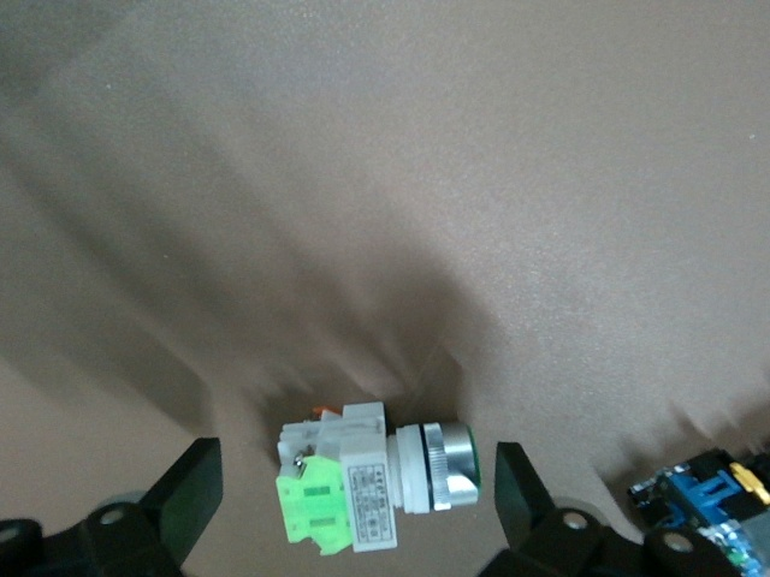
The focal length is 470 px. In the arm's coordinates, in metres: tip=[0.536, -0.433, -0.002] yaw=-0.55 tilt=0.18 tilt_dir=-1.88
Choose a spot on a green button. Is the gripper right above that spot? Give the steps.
Green button: pixel (373, 475)
Going straight down, the gripper lands at: (359, 469)
Gap right in the picture: about 0.004 m
Gap up in the picture: about 0.014 m
Picture right, in the arm's axes = (cos(yaw), sin(yaw)) = (cos(-0.55), sin(-0.55)) = (0.853, -0.523)
Picture up, in the arm's axes = (-sin(yaw), cos(yaw)) = (0.523, 0.853)
Move = gap right * picture right + gap up * picture up = 0.004 * (0.853, -0.523) + 0.014 * (0.523, 0.853) = (0.011, 0.010) m
New position = tip + move = (0.536, -0.433) + (0.011, 0.010) = (0.547, -0.423) m
Length of the move = sqrt(0.011^2 + 0.010^2) = 0.015 m
Lined up (within 0.02 m)? 0.015 < 0.02, so yes
